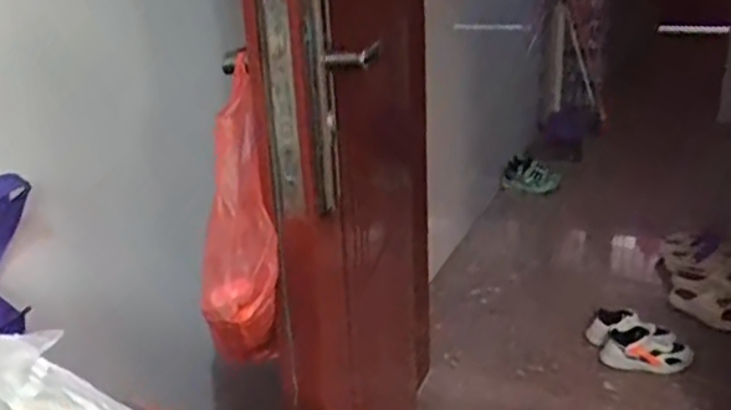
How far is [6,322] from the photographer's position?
77.4cm

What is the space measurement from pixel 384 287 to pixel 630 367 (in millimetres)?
746

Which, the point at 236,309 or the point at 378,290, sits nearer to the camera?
the point at 236,309

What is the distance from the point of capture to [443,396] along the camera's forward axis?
1.627 metres

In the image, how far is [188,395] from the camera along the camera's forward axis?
120.8 cm

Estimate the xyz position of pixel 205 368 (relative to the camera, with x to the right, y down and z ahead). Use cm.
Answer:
(-27.2, 27.8, 120.2)

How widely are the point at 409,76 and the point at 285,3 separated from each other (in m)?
0.707

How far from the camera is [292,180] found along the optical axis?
2.407ft

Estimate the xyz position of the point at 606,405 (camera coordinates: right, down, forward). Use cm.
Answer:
(58.5, 48.8, 171.8)

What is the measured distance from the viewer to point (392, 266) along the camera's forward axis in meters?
1.490

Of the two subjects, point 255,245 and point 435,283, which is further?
point 435,283

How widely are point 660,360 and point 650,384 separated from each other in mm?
71

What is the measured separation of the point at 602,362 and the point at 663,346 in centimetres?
15.7

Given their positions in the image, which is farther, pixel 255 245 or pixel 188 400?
pixel 188 400

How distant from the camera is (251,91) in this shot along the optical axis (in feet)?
2.309

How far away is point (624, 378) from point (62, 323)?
1.387 metres

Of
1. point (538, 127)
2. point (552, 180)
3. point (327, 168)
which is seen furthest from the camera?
point (552, 180)

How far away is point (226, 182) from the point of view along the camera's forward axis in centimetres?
71.4

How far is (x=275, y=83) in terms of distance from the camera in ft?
2.288

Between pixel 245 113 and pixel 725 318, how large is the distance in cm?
187.0

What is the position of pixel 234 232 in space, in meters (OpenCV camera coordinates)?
(-0.134, 0.029, 0.721)

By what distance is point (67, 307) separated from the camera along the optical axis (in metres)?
0.966

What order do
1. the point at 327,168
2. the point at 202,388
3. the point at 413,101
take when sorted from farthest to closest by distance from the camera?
the point at 413,101 → the point at 202,388 → the point at 327,168
